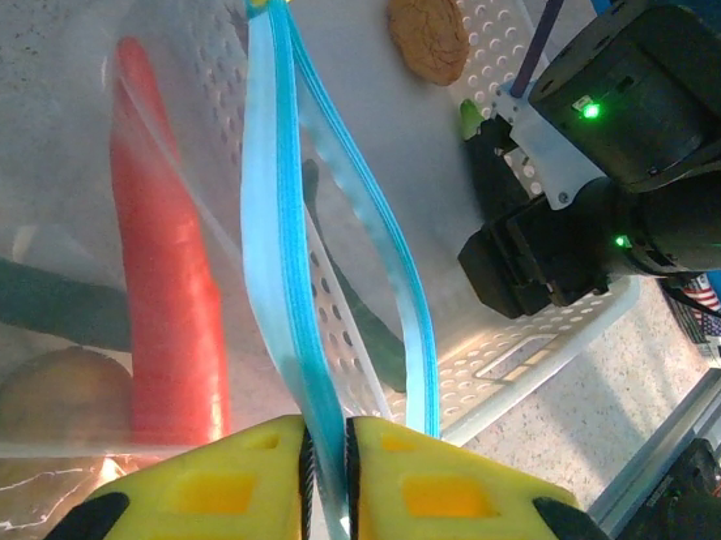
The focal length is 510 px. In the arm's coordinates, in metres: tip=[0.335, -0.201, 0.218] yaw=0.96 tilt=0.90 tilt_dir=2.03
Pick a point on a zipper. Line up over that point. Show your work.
Zipper: at (277, 205)
Going straight down, the gripper lands at: (329, 442)
Error right in the image ≈ -0.016 m
Error up in the image ≈ 0.040 m
Image right, in the arm's axes = (cos(yaw), sin(yaw)) = (cos(0.96), sin(0.96)) = (0.574, 0.819)
Image up, in the arm's axes = (-sin(yaw), cos(yaw)) = (-0.819, 0.574)
Move = error right × image right + error up × image up = -0.016 × (0.574, 0.819) + 0.040 × (-0.819, 0.574) = (-0.042, 0.010) m
Goal = tip + move = (0.335, -0.201) + (-0.042, 0.010) = (0.293, -0.191) m
Length of the move = √((-0.042)² + 0.010²) = 0.043 m
Already lined up (within 0.02 m)? 0.043 ≥ 0.02, so no
